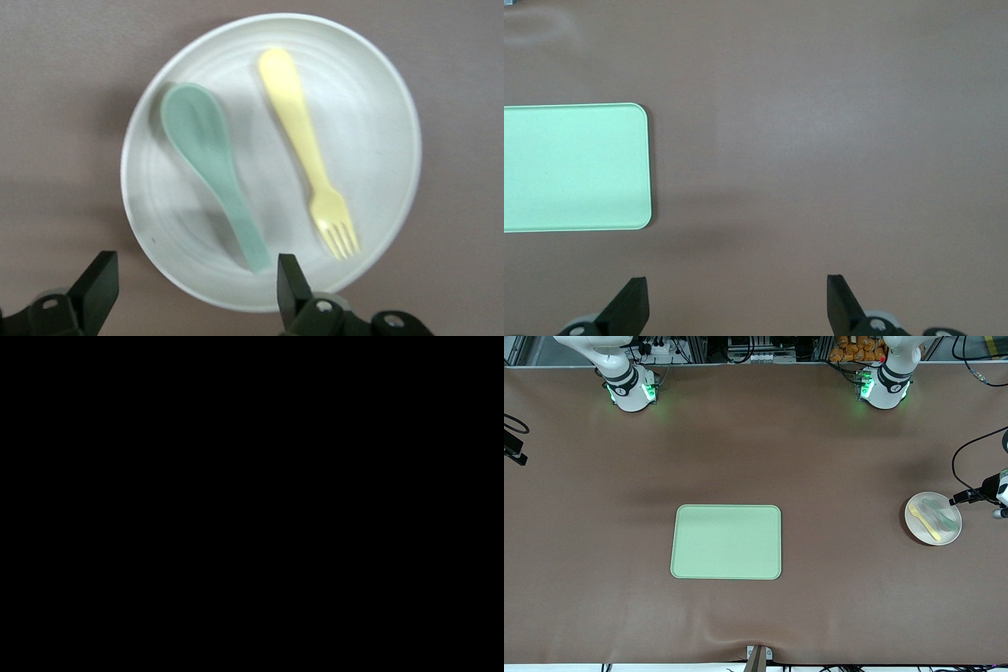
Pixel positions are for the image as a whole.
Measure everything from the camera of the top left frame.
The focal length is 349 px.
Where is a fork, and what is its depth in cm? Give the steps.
Pixel: (307, 149)
Edges: (269, 49), (346, 257)
Span in the image = sqrt((346 - 269)^2 + (257 - 49)^2) = 222 px
True span ≈ 16.3 cm
Distance = focal length * true span / span in the image = 349 * 16.3 / 222 = 25.6 cm
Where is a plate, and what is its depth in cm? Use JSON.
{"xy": [378, 100], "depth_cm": 24.7}
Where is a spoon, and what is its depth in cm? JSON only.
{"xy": [216, 170], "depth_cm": 23.6}
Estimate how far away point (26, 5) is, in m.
0.204
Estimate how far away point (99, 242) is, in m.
0.241
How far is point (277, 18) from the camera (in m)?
0.214
